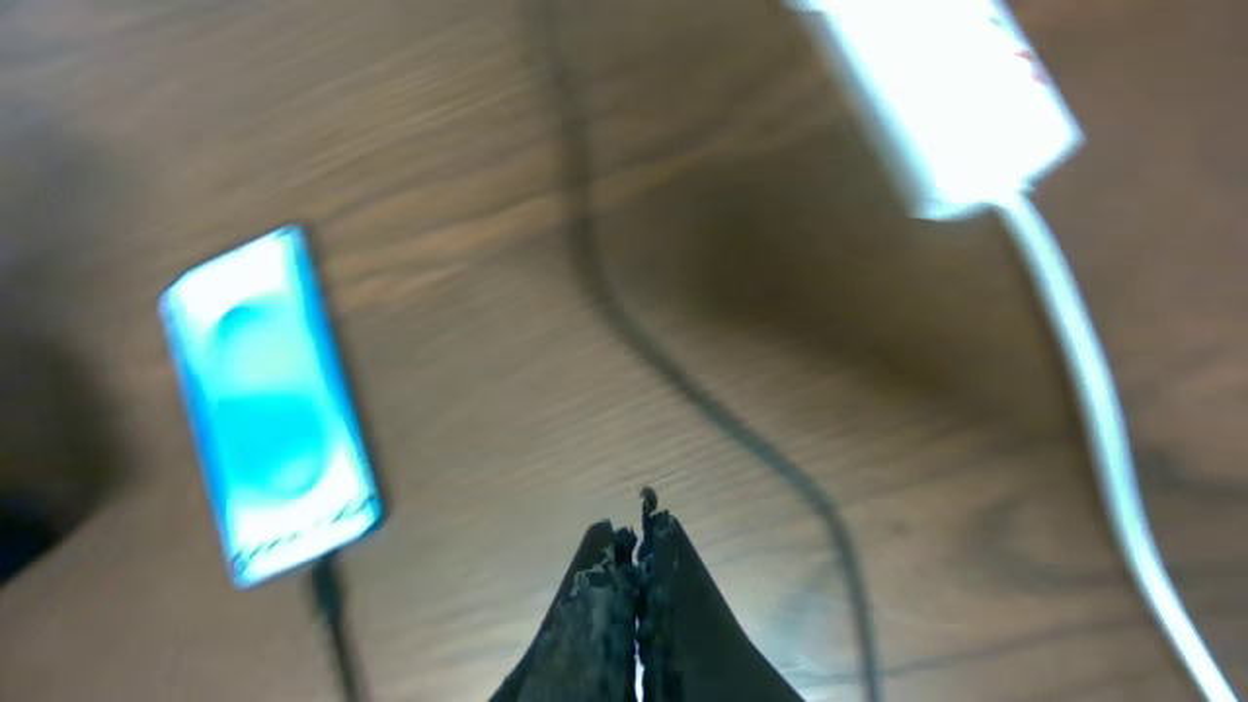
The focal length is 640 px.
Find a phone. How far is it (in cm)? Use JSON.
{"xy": [275, 426], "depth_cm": 29.4}
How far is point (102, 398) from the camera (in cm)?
32.0
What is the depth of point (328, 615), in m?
0.285
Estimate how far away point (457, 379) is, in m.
0.296
